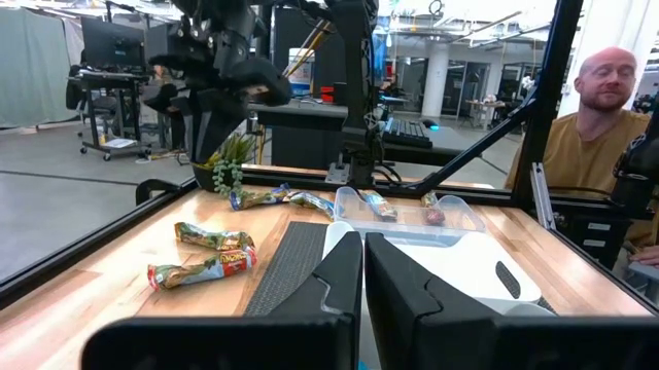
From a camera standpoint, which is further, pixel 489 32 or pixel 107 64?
pixel 489 32

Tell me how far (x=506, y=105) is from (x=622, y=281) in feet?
13.545

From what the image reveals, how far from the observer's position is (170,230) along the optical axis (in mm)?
532

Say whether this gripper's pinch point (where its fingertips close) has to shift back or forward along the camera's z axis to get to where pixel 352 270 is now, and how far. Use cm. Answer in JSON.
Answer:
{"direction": "back", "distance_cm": 3.4}

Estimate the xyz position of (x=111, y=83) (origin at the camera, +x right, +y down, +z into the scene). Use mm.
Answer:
(-2332, -1106, 3479)

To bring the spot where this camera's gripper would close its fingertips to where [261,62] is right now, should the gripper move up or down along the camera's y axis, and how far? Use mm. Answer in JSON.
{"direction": "up", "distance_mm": 153}

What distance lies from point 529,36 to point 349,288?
4.899 meters

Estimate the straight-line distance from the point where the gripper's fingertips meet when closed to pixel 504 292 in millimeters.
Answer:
282

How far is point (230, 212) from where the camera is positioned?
61.0cm

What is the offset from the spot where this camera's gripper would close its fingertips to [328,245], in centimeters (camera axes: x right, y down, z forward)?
(-1.4, 4.1, 24.4)

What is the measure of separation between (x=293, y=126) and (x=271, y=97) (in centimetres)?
71.8

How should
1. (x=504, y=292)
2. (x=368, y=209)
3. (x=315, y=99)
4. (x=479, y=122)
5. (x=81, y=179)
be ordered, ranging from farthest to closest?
(x=479, y=122) → (x=81, y=179) → (x=315, y=99) → (x=368, y=209) → (x=504, y=292)

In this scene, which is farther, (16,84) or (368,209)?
(16,84)

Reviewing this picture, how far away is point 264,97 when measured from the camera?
374 millimetres

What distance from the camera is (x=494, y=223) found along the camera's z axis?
0.647 meters

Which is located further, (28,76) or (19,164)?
(28,76)

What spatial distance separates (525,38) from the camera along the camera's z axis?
3.970 m

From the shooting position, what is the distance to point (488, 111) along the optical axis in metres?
4.120

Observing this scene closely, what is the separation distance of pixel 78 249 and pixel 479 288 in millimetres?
508

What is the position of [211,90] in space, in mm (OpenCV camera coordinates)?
(-129, -104, 352)

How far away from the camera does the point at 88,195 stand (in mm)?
2640

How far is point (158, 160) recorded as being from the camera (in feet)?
11.810

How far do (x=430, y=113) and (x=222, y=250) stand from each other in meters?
4.254

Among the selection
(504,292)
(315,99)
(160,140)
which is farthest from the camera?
(160,140)

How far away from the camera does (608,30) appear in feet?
9.109

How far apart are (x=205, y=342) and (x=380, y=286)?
0.172ft

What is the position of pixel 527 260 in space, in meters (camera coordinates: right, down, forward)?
(0.306, 0.113, 0.519)
